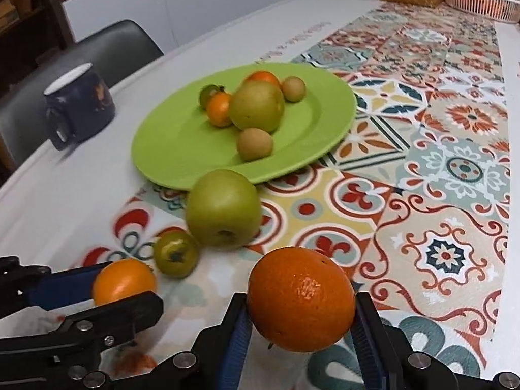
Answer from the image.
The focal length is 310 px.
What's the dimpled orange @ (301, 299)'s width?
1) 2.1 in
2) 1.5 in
2)
